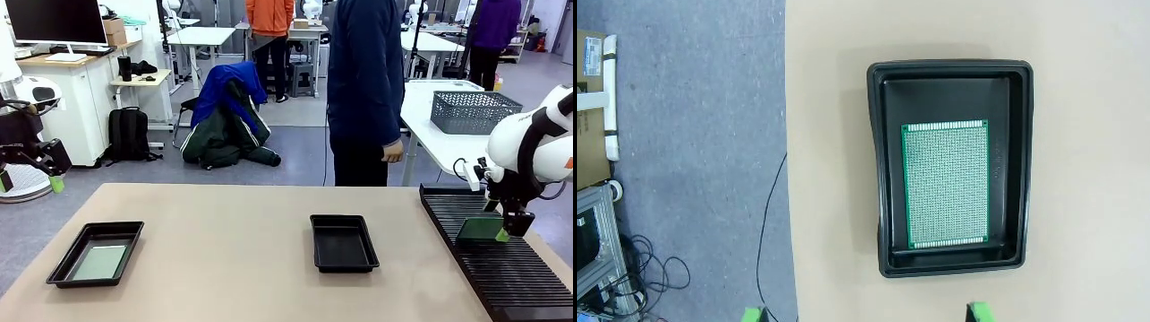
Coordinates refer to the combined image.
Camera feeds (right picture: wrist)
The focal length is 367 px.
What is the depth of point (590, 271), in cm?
104.7
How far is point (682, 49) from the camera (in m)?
1.109
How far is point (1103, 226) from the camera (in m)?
0.348
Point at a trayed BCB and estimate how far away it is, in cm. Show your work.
Position in the image: (946, 184)
Edges: (905, 187), (988, 182)
Apparent size = √((988 - 905)² + (187 - 182)²) = 83 px
Physical size ≈ 7.8 cm
Distance from the camera = focal length · physical size / apparent size = 367 · 7.8 / 83 = 34.5 cm
